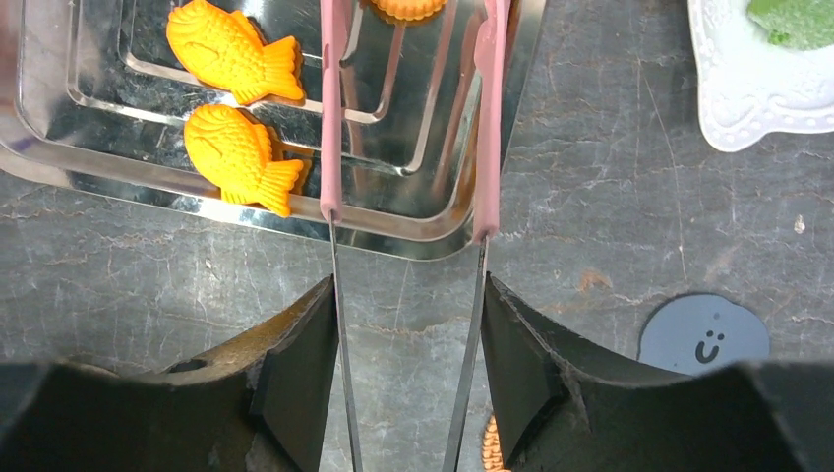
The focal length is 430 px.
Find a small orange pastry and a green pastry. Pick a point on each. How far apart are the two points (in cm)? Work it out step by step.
Small orange pastry: pixel (218, 48), depth: about 19.1 cm
Green pastry: pixel (798, 20), depth: about 19.6 cm
Offset in the image plane: about 26.6 cm
Depth offset = 19.6 - 19.1 = 0.5 cm
Straight-line distance = sqrt(offset in the image plane^2 + depth offset^2) = sqrt(26.6^2 + 0.5^2) = 26.6 cm
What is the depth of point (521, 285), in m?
0.240
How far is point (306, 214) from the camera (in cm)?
21.7
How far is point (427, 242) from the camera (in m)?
0.224
